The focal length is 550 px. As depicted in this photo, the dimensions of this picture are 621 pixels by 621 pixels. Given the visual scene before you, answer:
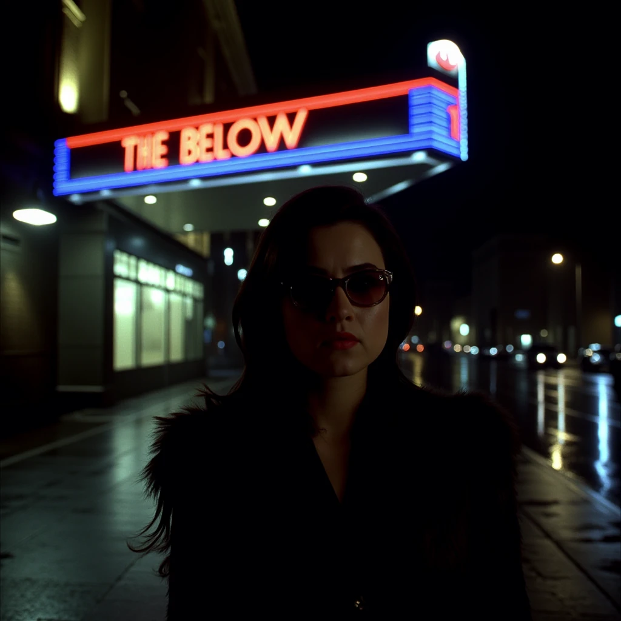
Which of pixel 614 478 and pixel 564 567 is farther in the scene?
pixel 614 478

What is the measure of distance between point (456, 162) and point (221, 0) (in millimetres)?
16925

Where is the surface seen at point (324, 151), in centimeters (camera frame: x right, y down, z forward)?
(26, -292, 1004)

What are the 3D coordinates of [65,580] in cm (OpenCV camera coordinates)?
(-181, 200, 404)

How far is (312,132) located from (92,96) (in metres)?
6.89

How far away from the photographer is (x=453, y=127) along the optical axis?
995cm

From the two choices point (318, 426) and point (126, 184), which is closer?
point (318, 426)

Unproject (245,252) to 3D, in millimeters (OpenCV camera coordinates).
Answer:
(-4269, -3792, 35688)

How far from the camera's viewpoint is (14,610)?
3578 mm

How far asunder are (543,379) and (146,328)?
18728 mm

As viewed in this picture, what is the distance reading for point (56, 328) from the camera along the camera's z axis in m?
11.6

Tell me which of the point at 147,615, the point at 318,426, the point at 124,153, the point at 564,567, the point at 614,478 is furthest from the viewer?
the point at 124,153

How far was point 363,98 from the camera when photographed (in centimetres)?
983

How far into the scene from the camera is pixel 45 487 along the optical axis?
6.61 m

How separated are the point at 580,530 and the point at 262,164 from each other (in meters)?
7.98

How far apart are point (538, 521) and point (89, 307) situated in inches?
462

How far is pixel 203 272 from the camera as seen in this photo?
24.9 meters

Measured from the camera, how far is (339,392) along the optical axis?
1.69 metres

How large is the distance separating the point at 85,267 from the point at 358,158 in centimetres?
792

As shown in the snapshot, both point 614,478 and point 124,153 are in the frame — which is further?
point 124,153

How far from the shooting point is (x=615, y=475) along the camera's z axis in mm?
7676

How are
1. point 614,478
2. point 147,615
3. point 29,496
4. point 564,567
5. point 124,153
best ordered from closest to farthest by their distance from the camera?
point 147,615 → point 564,567 → point 29,496 → point 614,478 → point 124,153

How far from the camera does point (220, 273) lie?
45562 mm
